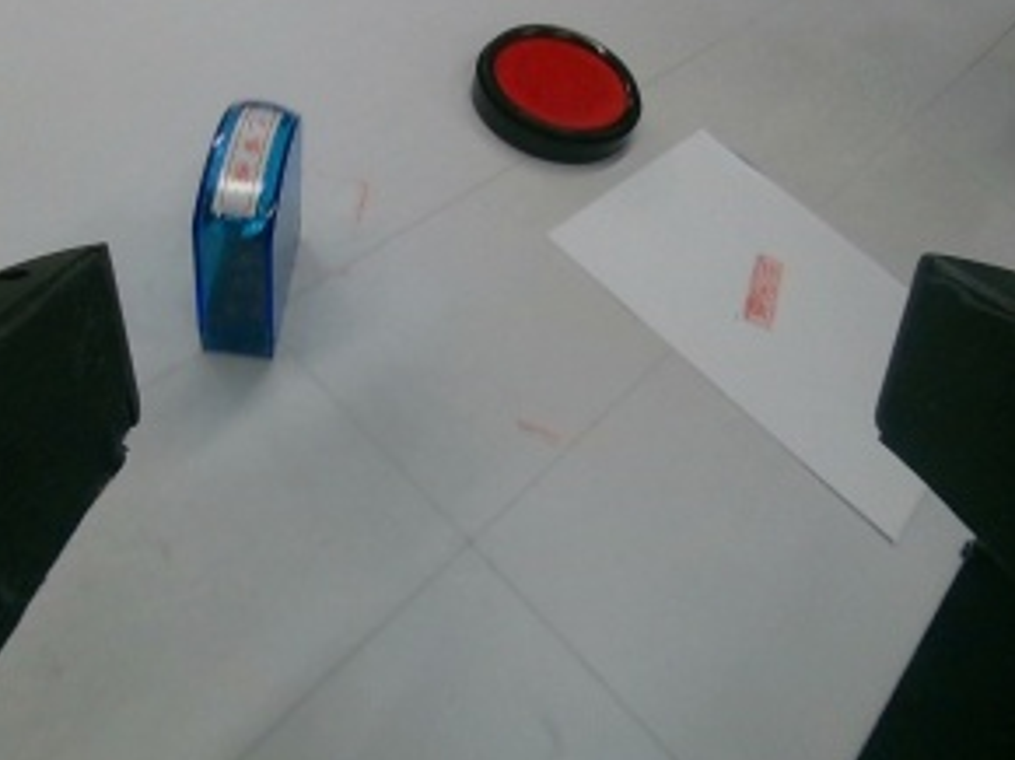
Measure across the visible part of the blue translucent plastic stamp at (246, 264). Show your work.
Real span ≈ 6.8 cm
Endpoints: (246, 103), (246, 351)
Apparent span = 351 - 103 = 248 px
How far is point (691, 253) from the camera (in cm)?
28.3
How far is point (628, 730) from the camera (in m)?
0.19
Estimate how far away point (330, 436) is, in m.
0.21
